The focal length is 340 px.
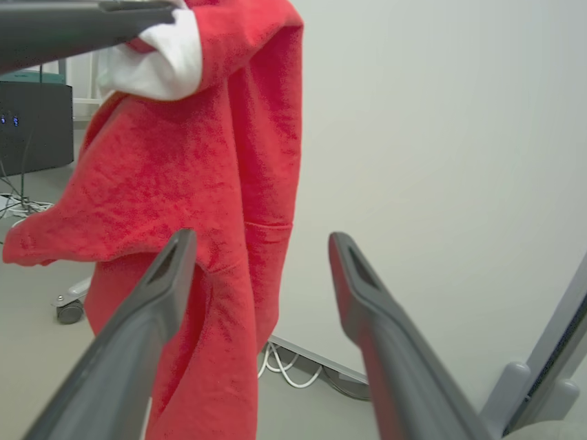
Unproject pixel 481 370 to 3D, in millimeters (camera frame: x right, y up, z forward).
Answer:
(356, -286, 657)

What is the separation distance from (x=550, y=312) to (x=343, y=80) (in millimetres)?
530

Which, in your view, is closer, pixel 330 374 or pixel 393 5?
pixel 393 5

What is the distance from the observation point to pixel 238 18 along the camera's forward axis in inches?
4.68

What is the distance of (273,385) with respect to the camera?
75.8 centimetres

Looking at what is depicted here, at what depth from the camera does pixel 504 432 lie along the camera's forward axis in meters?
0.673

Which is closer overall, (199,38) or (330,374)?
(199,38)

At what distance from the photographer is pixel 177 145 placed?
0.132 meters

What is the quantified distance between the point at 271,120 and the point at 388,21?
0.511 m

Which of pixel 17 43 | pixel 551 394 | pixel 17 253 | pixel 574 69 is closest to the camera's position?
pixel 17 43

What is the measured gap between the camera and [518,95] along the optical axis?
1.725ft

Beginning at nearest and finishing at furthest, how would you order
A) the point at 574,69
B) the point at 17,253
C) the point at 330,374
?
the point at 17,253
the point at 574,69
the point at 330,374

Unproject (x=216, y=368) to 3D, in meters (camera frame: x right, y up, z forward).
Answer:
(-0.035, -0.067, 0.147)

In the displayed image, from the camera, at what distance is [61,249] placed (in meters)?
0.124

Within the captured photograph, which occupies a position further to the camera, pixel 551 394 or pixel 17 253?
pixel 551 394

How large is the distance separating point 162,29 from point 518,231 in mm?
623

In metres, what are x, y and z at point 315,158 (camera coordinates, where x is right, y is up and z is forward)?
(0.040, 0.118, 0.653)

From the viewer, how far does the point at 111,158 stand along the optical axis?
12.7cm

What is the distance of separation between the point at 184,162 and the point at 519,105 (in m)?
0.571

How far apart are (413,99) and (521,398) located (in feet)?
1.928

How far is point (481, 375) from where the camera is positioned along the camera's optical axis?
0.661 m

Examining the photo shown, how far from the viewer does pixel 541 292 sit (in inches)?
23.13
